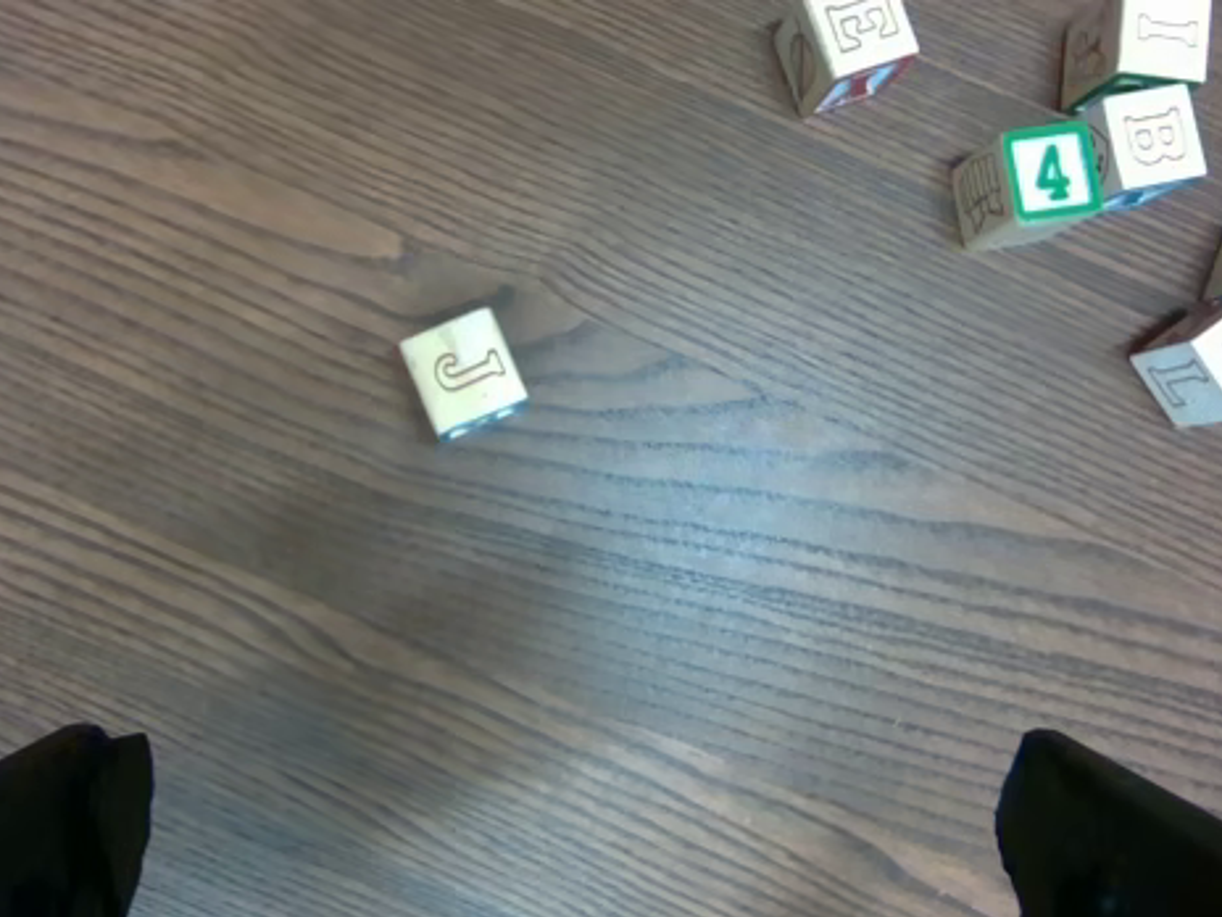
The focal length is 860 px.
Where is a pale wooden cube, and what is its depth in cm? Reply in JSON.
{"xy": [462, 364], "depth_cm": 25.6}
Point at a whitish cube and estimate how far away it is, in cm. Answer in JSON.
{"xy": [1115, 61], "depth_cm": 27.3}
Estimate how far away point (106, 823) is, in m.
0.089
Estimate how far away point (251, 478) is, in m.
0.280
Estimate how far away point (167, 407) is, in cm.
28.0
